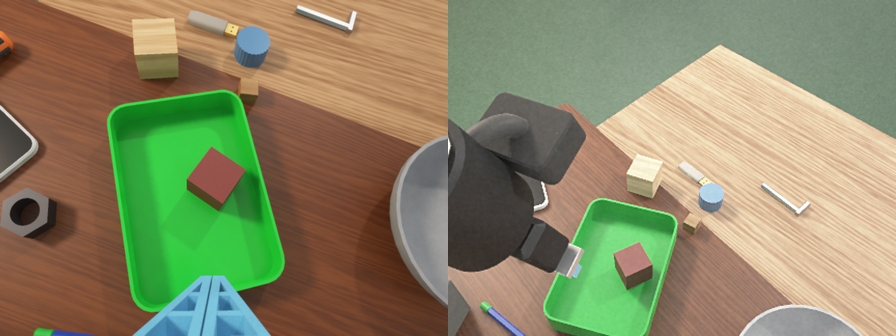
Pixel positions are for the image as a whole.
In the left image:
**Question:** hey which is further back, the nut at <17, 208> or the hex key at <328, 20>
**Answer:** The hex key.

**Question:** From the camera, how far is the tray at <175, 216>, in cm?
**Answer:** 26.5cm.

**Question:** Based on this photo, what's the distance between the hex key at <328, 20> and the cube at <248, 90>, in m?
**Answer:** 0.133m.

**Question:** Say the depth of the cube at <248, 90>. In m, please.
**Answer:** 0.293m.

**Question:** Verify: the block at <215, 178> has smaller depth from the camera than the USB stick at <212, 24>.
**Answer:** Yes.

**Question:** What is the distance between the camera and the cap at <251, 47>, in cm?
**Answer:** 30.3cm.

